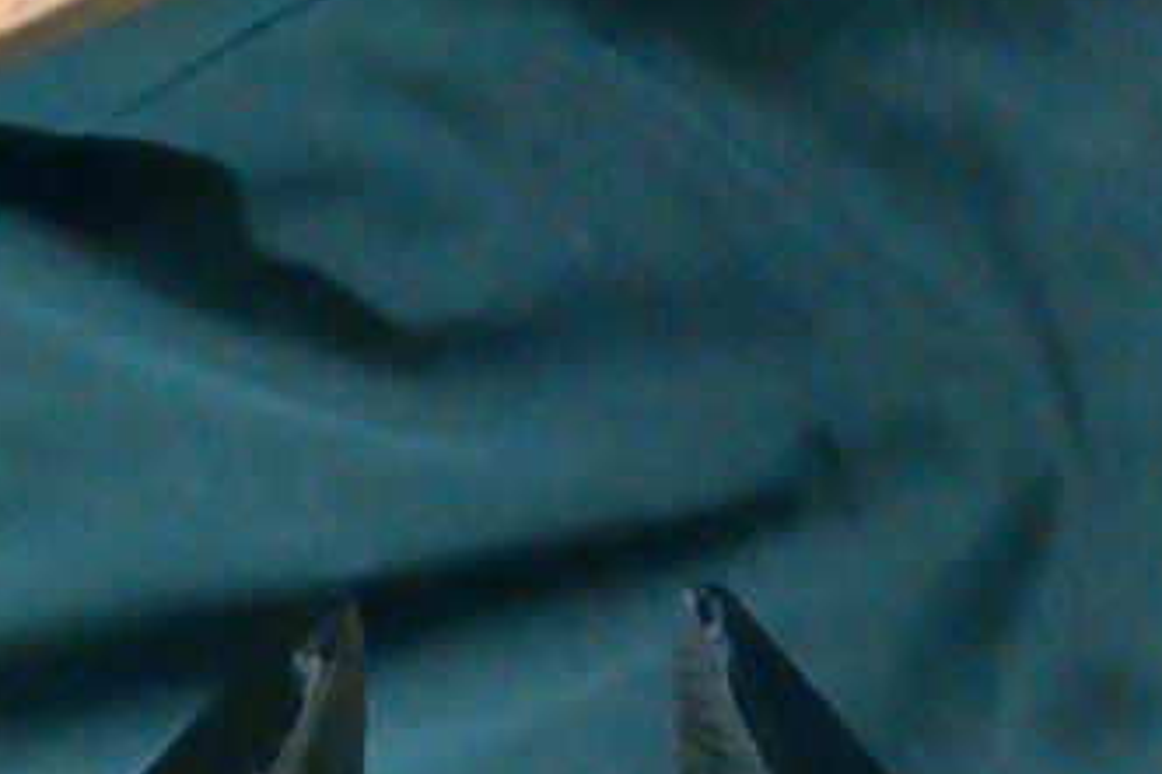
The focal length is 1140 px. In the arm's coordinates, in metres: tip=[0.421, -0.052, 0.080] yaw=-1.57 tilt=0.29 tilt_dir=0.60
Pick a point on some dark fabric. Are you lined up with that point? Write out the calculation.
Dark fabric: pixel (754, 218)
Where the gripper would land: (617, 378)
Gap right in the image ≈ 0.020 m
Gap up in the image ≈ 0.026 m
Image right, in the arm's axes = (cos(yaw), sin(yaw)) = (cos(-1.57), sin(-1.57)) = (0.001, -1.000)
Image up, in the arm's axes = (-sin(yaw), cos(yaw)) = (1.000, 0.001)
Move = gap right × image right + gap up × image up = 0.020 × (0.001, -1.000) + 0.026 × (1.000, 0.001) = (0.026, -0.020) m
Goal = tip + move = (0.421, -0.052) + (0.026, -0.020) = (0.447, -0.072) m
Length of the move = √(0.026² + (-0.020)²) = 0.033 m
Lined up (within 0.02 m)? 0.033 ≥ 0.02, so no
